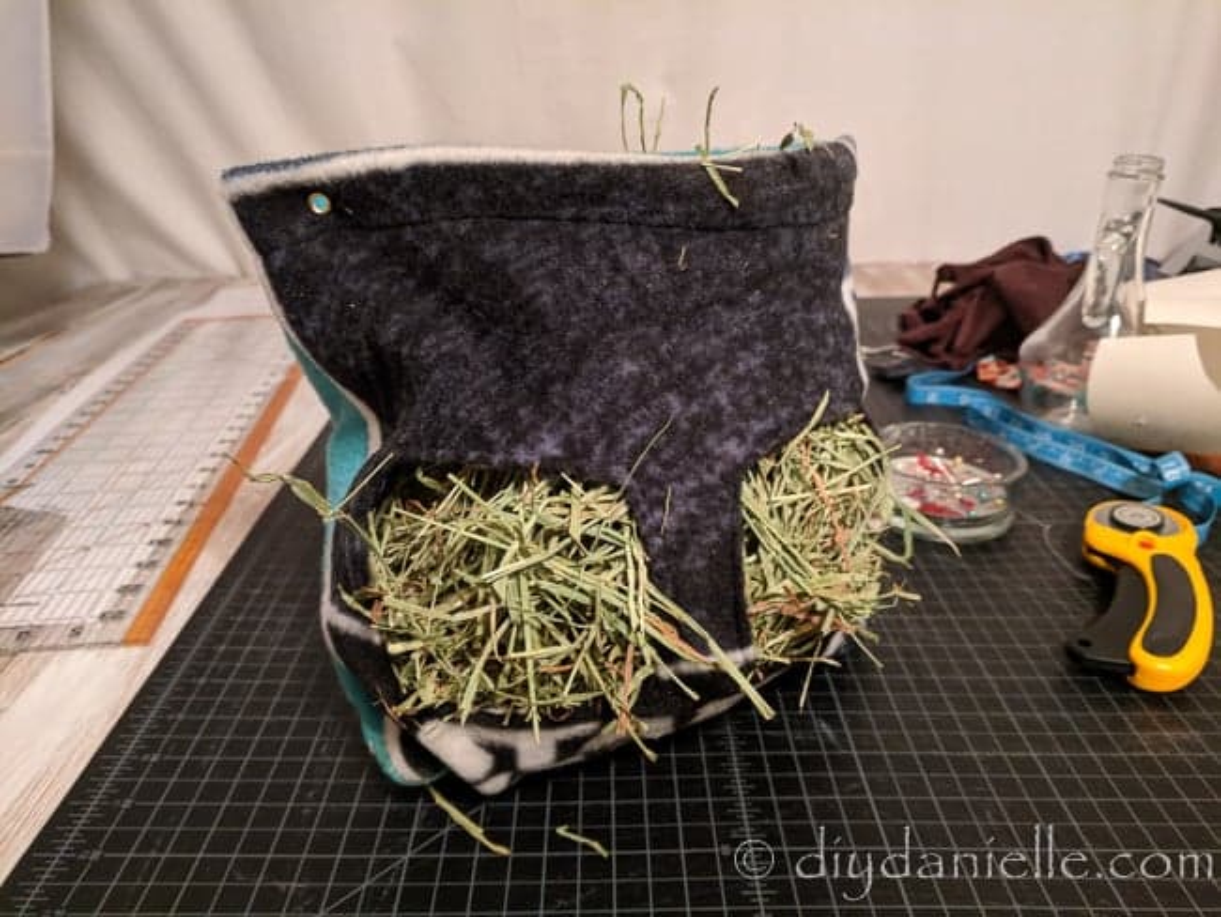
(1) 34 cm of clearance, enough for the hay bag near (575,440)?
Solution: yes
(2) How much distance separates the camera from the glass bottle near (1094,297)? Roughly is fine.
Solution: About 71 cm from the camera.
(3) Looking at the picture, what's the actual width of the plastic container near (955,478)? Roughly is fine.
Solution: roughly 10 cm
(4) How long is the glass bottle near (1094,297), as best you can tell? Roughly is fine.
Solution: Roughly 20 cm.
